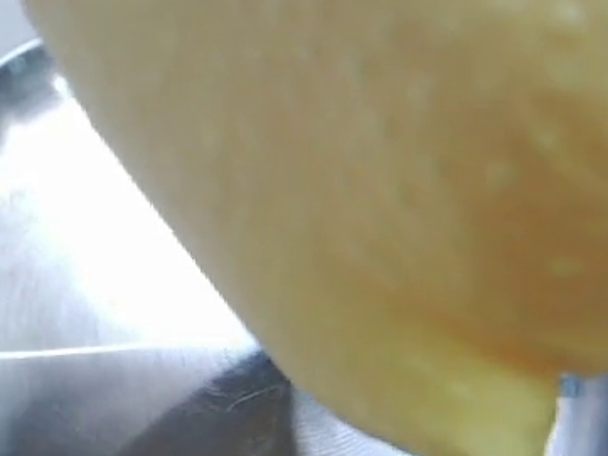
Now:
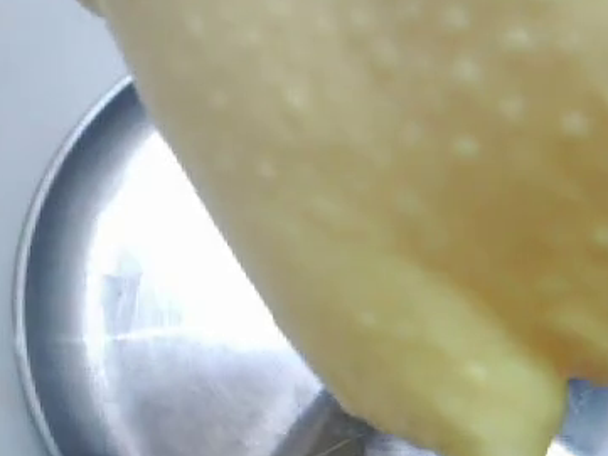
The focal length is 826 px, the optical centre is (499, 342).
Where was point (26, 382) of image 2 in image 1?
out of view
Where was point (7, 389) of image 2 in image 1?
out of view
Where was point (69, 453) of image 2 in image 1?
out of view
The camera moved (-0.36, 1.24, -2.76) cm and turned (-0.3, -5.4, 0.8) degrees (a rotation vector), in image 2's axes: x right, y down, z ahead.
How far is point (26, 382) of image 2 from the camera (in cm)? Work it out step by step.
In image 1: out of view, so can't triangulate
Depth by eye ≈ 27.1 cm
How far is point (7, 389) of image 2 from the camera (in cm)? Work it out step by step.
In image 1: out of view, so can't triangulate
Depth by eye ≈ 27.9 cm
